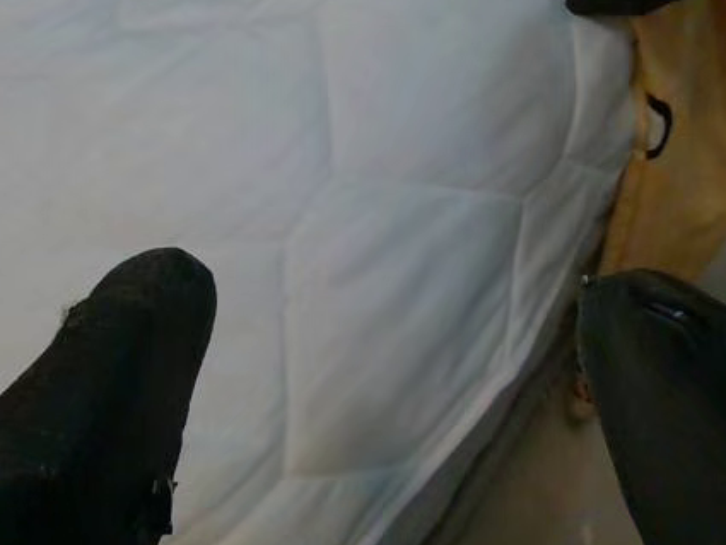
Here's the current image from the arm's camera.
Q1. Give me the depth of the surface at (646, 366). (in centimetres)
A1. 8.5 centimetres

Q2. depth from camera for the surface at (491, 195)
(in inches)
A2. 11.4 inches

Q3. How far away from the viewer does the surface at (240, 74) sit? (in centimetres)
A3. 28.2 centimetres

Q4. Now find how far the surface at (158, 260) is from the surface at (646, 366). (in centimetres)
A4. 6.2 centimetres

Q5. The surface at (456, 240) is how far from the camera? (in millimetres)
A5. 281 millimetres

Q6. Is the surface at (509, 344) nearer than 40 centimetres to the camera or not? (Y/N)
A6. Y

